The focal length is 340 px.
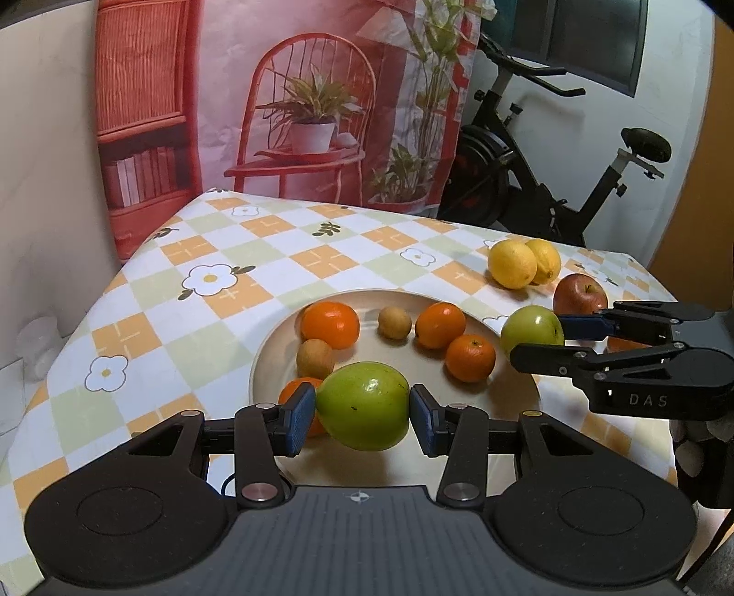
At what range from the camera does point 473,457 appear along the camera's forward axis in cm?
7.4

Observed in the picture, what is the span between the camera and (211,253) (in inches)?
13.96

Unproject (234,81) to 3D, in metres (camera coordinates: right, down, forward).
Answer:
(-0.269, -0.486, 0.580)

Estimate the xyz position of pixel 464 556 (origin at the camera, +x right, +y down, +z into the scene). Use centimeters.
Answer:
(1.7, 3.9, 4.2)

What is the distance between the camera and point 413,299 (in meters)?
0.292

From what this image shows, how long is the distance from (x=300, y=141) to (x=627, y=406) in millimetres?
874

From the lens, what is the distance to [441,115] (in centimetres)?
111.4

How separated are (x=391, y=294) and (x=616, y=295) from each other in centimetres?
38.8

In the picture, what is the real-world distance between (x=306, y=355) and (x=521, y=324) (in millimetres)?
144

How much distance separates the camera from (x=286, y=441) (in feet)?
0.328

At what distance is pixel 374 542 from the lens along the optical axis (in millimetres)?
47

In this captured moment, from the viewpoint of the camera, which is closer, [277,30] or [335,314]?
[335,314]

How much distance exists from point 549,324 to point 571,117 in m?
1.540

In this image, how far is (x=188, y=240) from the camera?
0.375 meters

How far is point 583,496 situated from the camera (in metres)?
0.050

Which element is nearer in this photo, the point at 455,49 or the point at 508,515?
the point at 508,515

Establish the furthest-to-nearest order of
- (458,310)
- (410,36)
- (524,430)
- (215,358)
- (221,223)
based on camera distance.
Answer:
1. (410,36)
2. (221,223)
3. (458,310)
4. (215,358)
5. (524,430)

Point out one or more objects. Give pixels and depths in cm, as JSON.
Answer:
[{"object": "green apple", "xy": [363, 405], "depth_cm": 13.8}, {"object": "beige plate", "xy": [513, 390], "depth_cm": 23.3}, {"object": "printed backdrop", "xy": [293, 92], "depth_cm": 69.9}, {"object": "exercise bike", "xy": [527, 169], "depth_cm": 119.3}]
